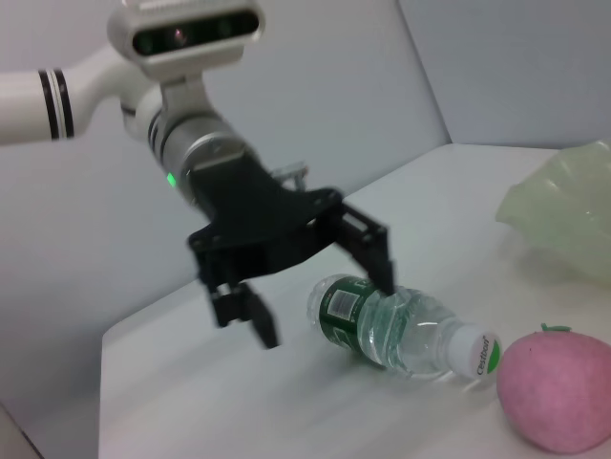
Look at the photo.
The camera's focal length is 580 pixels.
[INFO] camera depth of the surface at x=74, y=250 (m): 0.801
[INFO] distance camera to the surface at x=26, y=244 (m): 0.776
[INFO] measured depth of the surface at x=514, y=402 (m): 0.312
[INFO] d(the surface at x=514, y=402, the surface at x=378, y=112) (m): 0.652
